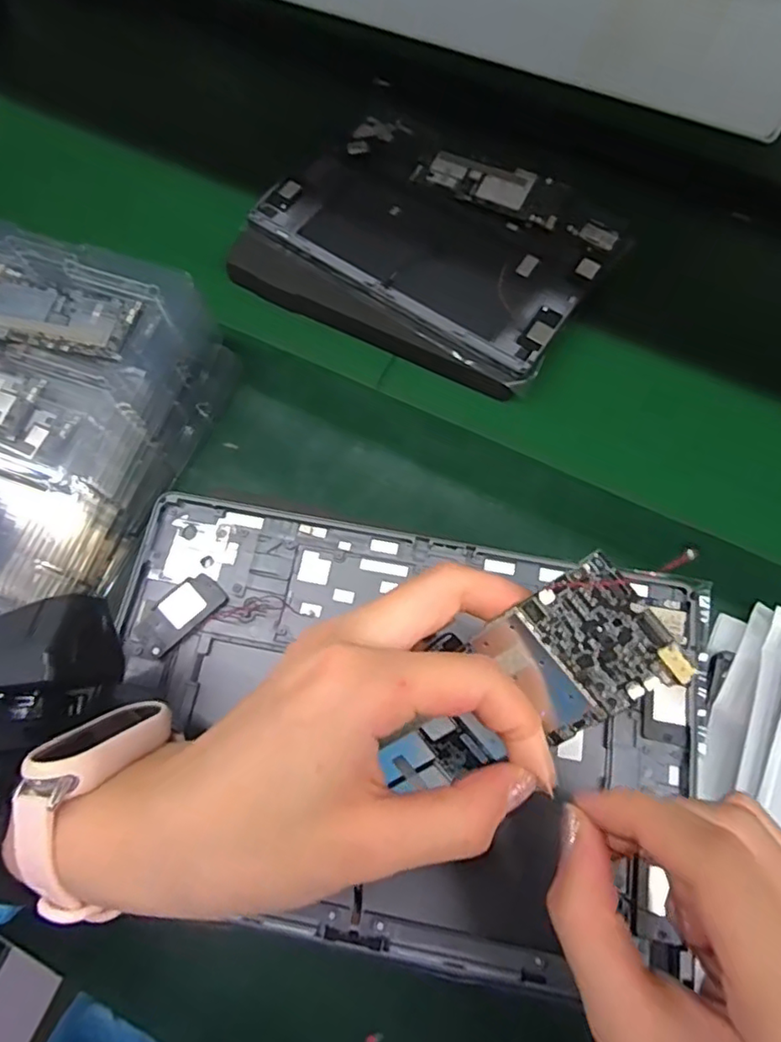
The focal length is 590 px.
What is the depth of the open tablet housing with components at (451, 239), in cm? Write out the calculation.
Edges: (273, 184), (557, 334)
Real span ≈ 25.4 cm
Apparent span = √((557 − 273)² + (334 − 184)²) = 321 px
Depth = focal length × real span ÷ apparent span = 590 × 25.4 ÷ 321 = 46.7 cm
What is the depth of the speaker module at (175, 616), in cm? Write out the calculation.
Edges: (137, 653), (217, 583)
Real span ≈ 4.7 cm
Apparent span = √((217 − 137)² + (653 − 583)²) = 106 px
Depth = focal length × real span ÷ apparent span = 590 × 4.7 ÷ 106 = 26.2 cm
